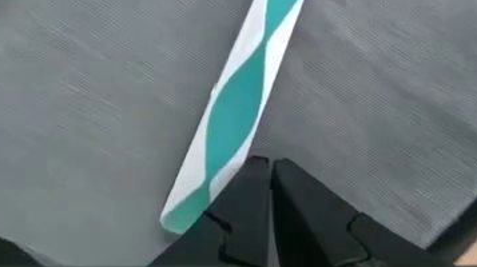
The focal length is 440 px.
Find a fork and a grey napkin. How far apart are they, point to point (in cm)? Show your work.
Fork: pixel (266, 43), depth ≈ 10.4 cm
Grey napkin: pixel (398, 70), depth ≈ 10.1 cm
Offset across the image ≈ 3.1 cm
Depth offset = 10.4 - 10.1 = 0.3 cm
Straight-line distance = √(offset across the image² + depth offset²) = √(3.1² + 0.3²) = 3.1 cm
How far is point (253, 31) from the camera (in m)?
0.104
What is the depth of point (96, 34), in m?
0.102
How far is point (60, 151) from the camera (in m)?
0.109
